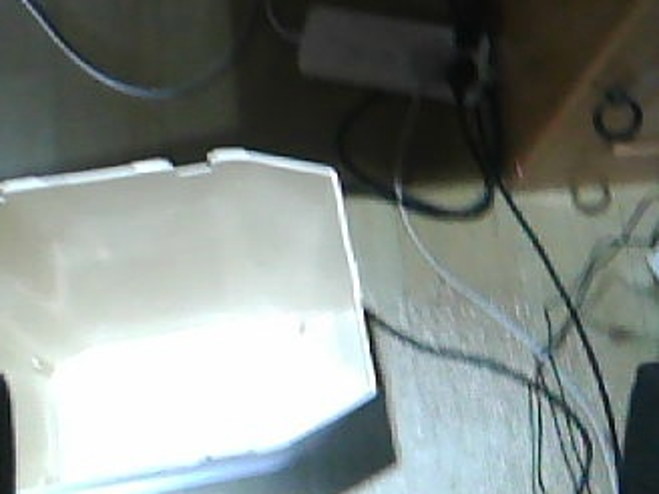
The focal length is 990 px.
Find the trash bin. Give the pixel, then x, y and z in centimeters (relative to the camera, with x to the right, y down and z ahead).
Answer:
(99, 318), at (-20.7, 6.4, 90.1)

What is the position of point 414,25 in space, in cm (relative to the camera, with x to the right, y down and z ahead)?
(10.4, -27.2, 120.3)

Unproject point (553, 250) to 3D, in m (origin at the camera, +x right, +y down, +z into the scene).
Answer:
(0.252, 0.003, 1.122)

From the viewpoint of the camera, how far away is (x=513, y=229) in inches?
44.44

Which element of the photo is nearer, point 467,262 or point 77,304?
point 77,304

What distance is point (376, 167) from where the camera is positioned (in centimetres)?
113.3

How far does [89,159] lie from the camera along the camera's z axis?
1.13m

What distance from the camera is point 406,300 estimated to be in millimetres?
1085

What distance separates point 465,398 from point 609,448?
156mm

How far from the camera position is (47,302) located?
0.82m

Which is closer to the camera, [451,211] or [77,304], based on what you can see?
[77,304]

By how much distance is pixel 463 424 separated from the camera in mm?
1050

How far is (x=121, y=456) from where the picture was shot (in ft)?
3.36

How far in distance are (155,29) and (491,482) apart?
0.65 m

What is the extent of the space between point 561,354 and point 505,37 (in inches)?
14.15

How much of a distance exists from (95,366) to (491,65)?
0.58 m

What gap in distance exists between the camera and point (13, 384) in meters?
0.96

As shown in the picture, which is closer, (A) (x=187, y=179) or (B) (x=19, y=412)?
(A) (x=187, y=179)
